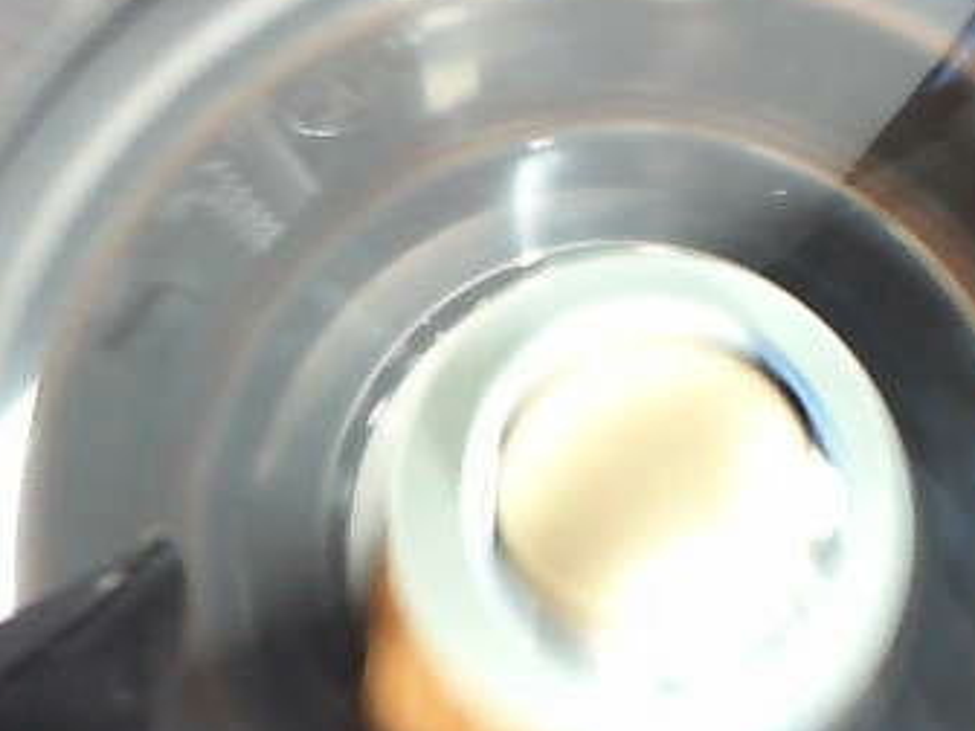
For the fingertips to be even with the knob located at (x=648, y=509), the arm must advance 2.4 cm.
